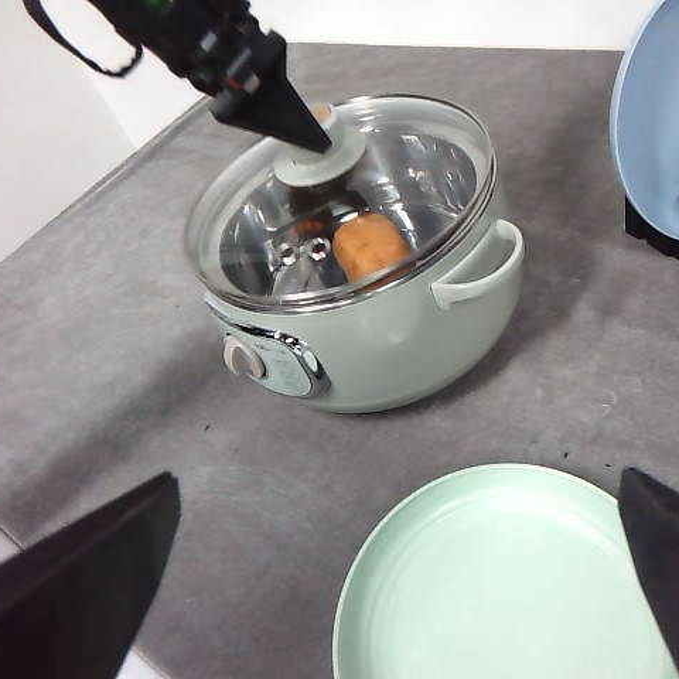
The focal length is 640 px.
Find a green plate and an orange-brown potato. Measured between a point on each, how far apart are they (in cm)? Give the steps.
Green plate: at (495, 573), depth ≈ 39.5 cm
Orange-brown potato: at (369, 244), depth ≈ 49.3 cm
Gap across the image ≈ 23.3 cm
Depth gap = 49.3 - 39.5 = 9.8 cm
Total distance = sqrt(gap across the image^2 + depth gap^2) = sqrt(23.3^2 + 9.8^2) = 25.3 cm
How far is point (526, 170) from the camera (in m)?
0.664
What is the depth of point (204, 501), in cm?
49.9
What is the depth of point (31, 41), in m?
1.351
